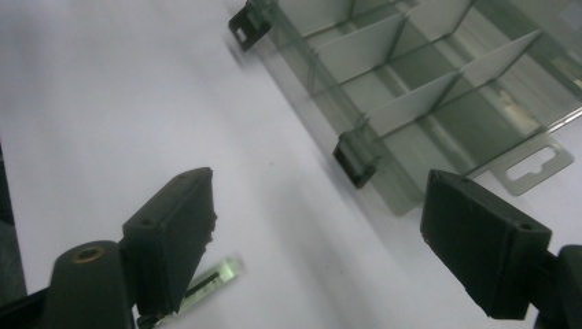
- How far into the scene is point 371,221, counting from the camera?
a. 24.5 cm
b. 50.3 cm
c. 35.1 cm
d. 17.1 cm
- d.
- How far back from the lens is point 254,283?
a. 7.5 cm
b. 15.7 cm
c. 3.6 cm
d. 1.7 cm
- b.
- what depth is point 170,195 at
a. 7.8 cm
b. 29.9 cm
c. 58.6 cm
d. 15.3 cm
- a.
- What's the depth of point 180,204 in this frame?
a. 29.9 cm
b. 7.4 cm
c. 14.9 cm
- b.
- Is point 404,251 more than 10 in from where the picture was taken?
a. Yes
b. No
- b.
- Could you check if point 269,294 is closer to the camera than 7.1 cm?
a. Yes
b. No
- b.
